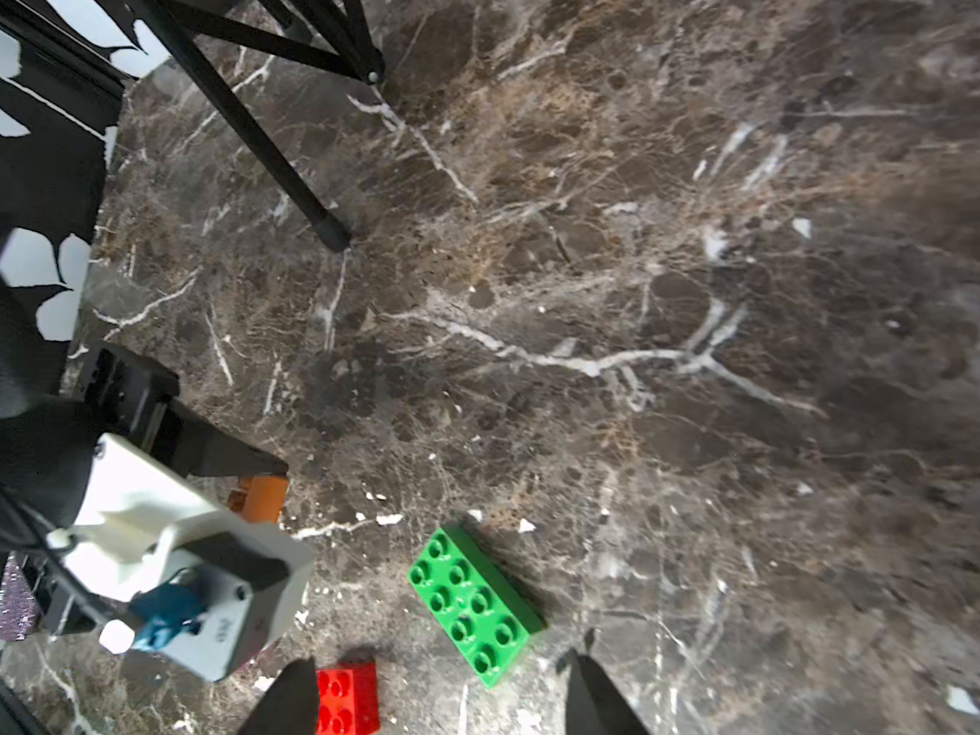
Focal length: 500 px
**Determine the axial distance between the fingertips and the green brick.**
4.1 inches

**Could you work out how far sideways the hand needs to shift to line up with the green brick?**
right: 0.7 inches

